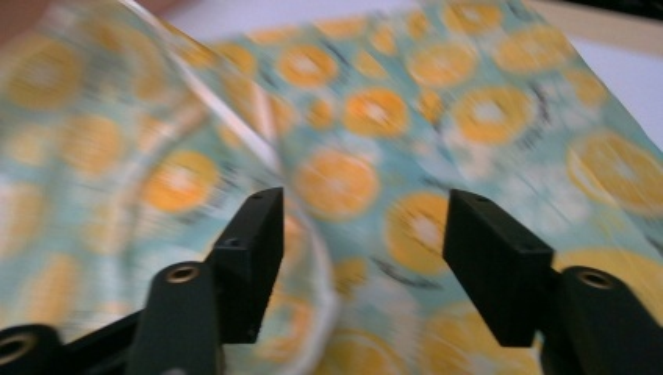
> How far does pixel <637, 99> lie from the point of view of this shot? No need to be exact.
about 0.22 meters
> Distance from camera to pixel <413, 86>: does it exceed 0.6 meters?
no
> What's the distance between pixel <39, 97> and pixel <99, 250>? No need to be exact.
about 0.14 meters
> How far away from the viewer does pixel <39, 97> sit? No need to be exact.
about 0.25 meters
